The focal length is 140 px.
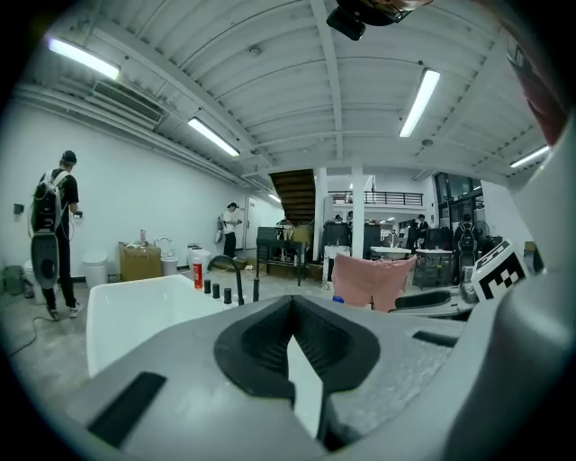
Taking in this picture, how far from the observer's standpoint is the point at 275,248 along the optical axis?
11.303ft

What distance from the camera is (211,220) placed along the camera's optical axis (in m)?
3.626

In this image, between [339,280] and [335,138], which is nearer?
[339,280]

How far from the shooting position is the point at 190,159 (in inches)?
98.51

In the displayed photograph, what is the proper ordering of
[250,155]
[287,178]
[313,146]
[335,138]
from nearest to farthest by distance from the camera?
[335,138] → [313,146] → [250,155] → [287,178]

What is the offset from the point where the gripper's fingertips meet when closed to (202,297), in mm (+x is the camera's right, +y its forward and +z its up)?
(-569, 627, -404)

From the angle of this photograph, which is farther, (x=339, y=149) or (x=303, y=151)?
(x=303, y=151)

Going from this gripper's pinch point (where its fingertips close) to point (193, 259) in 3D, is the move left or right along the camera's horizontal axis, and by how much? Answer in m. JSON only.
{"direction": "left", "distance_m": 0.682}

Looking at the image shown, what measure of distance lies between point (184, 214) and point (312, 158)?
3459 mm

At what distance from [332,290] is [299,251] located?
3.169 ft

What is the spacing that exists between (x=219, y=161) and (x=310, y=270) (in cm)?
380.1

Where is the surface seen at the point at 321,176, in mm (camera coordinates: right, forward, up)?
(930, 3687, 1471)

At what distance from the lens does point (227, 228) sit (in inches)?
148.71

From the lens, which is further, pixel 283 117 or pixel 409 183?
pixel 409 183

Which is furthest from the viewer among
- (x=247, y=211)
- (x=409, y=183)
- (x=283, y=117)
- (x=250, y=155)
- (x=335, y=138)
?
(x=409, y=183)

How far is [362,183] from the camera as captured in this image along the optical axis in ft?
8.963

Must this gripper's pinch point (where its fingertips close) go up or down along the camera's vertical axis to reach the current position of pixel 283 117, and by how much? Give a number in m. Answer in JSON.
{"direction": "up", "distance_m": 1.931}

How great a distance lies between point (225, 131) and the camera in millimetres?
2241

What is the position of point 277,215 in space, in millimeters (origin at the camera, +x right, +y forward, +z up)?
(-609, 7085, 617)

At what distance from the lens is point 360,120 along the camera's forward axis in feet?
5.830

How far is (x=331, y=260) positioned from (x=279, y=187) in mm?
2940

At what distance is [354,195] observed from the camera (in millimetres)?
2776

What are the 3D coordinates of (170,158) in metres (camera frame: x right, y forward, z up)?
(-2.652, 2.254, 1.553)

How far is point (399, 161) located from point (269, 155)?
314.1 cm

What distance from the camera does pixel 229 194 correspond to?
13.774 feet

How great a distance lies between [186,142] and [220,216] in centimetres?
223.9

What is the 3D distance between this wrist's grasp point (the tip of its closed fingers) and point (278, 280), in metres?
2.841
